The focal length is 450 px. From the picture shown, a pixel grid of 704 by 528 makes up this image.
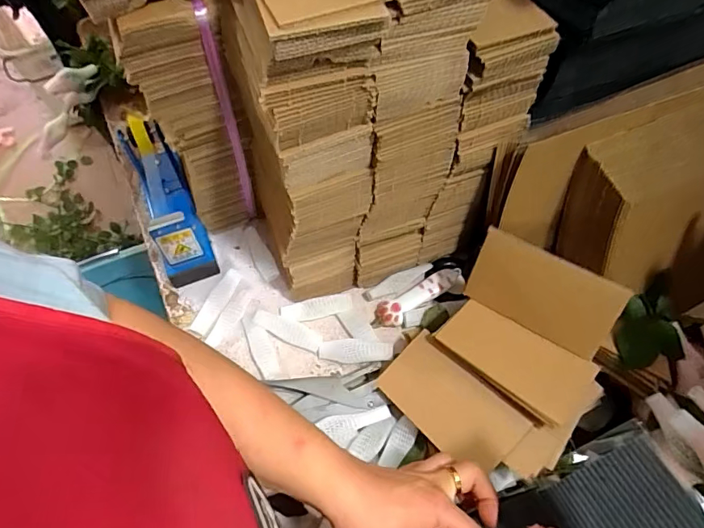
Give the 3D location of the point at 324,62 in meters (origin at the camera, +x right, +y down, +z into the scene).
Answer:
(-0.019, -0.139, 0.314)

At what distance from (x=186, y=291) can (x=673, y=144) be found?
0.57 m

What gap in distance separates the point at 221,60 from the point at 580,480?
0.44m

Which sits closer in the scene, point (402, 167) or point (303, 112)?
point (303, 112)

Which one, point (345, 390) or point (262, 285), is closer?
point (345, 390)

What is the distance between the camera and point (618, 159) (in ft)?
1.46

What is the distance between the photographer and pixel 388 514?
306 mm

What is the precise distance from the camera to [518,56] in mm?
377

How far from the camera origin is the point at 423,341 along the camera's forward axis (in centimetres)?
48.0

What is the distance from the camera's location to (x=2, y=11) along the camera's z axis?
1937 millimetres

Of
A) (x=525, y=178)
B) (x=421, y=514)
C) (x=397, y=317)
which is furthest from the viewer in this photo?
(x=397, y=317)

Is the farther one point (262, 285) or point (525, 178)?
point (262, 285)

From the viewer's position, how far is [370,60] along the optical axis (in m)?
0.33

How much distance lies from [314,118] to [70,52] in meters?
0.70

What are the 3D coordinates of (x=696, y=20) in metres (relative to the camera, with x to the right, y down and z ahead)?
(0.322, -0.228, 0.425)

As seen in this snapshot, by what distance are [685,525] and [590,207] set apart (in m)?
0.32

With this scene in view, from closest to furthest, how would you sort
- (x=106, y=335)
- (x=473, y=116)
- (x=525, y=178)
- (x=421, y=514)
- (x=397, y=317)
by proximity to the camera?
(x=106, y=335) < (x=421, y=514) < (x=473, y=116) < (x=525, y=178) < (x=397, y=317)

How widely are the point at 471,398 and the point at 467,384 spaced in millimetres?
14

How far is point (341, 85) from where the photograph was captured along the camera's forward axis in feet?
1.08

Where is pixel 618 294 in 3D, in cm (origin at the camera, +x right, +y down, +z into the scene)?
(24.2, 2.7, 41.3)

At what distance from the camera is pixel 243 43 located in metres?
0.35

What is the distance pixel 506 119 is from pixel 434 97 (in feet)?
0.33

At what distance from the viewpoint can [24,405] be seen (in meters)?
0.15
